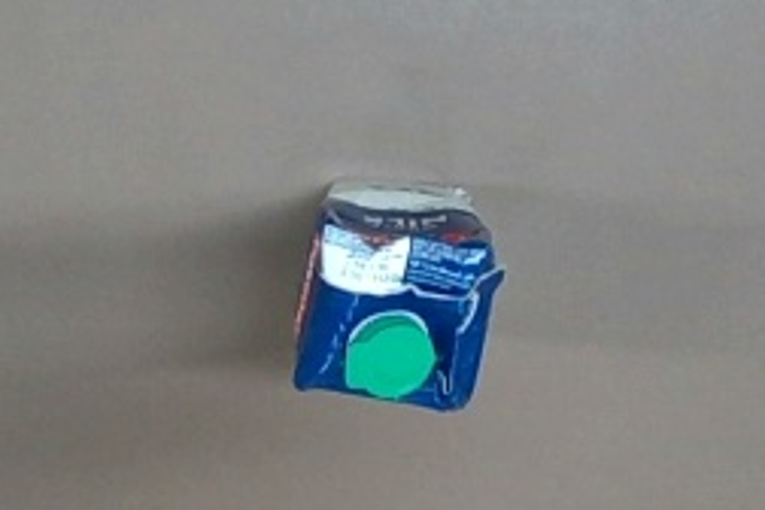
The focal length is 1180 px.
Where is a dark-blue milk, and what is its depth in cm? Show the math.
Location: (396, 299)
Edge pixels: (305, 278), (494, 307)
Size in pixels = sqrt((494 - 305)^2 + (307 - 278)^2) = 191 px
Real size: about 7.3 cm
Distance = focal length * real size / size in pixels = 1180 * 7.3 / 191 = 45.1 cm
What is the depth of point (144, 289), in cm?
63.7
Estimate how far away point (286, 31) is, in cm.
61.8
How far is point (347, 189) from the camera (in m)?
0.63
